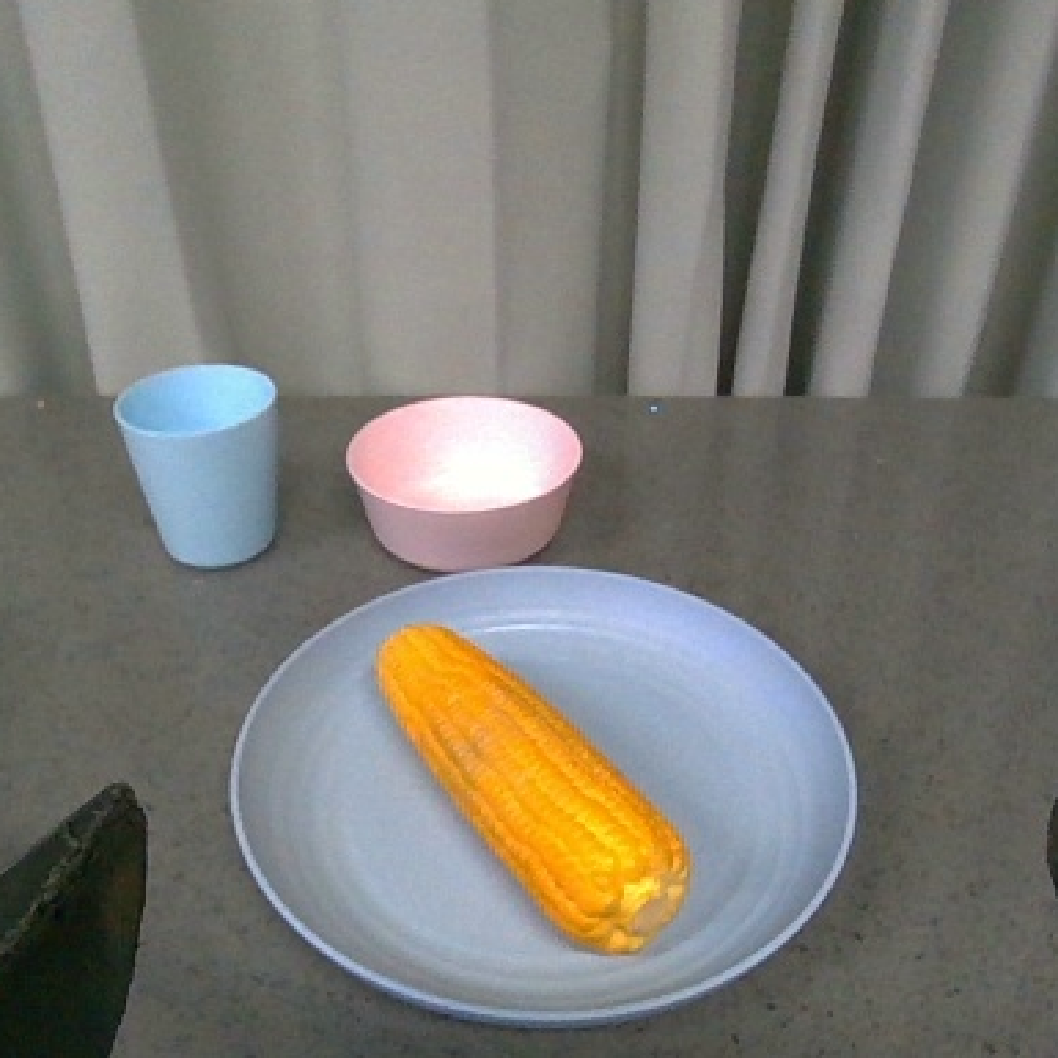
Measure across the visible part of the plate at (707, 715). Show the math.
True size ≈ 22.2 cm
Opposite edges: (232, 796), (856, 796)
Size in the image = 856 - 232 = 624 px
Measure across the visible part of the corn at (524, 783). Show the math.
True size ≈ 4.8 cm
Opposite edges: (478, 828), (579, 731)
Size in the image = √((579 - 478)² + (828 - 731)²) = 140 px
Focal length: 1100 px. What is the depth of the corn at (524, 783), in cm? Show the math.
Depth = focal length × true size / size in the image = 1100 × 4.8 / 140 = 37.7 cm
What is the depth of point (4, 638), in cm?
51.1
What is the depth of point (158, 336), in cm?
71.0
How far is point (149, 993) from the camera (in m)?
0.353
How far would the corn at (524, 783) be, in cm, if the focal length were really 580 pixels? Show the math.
Depth = focal length × true size / size in the image = 580 × 4.8 / 140 = 19.9 cm
